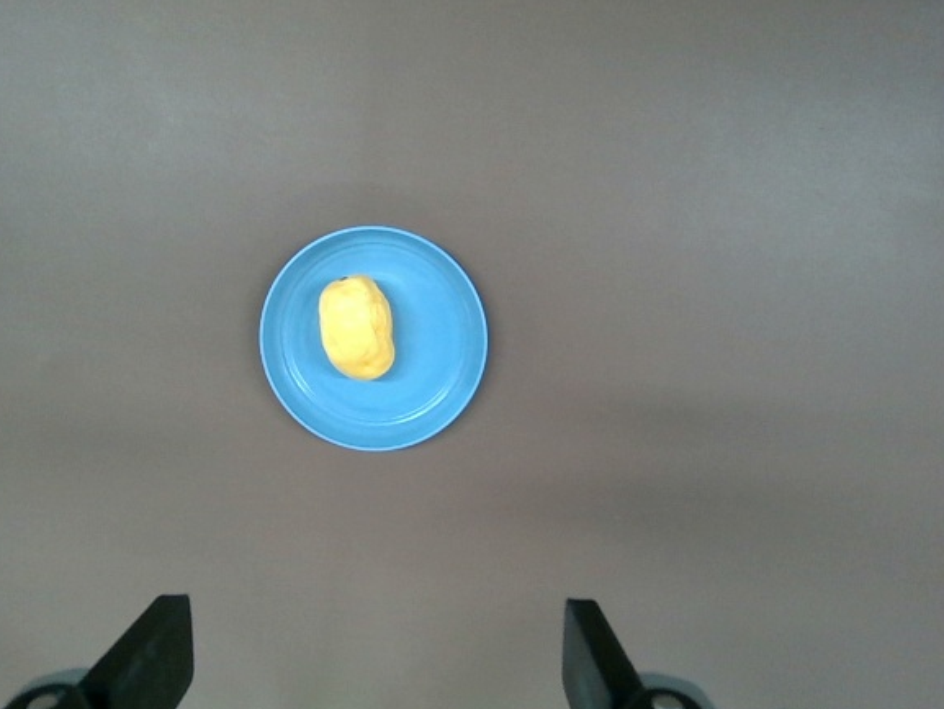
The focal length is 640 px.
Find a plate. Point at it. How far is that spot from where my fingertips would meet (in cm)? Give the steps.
Where the fingertips would meet: pixel (384, 613), depth ≈ 16.4 cm
Plate: pixel (395, 411), depth ≈ 58.3 cm
Forward = object depth - fingertip depth = 58.3 - 16.4 = 41.9 cm
Right of the fingertips ≈ -1.8 cm
Down from the fingertips ≈ -3.3 cm
Straight-line distance = √(forward² + right² + down²) = √(41.9² + (-1.8)² + (-3.3)²) = 42.1 cm
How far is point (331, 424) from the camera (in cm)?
58.2
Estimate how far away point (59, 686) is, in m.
0.110
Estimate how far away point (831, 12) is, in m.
0.509
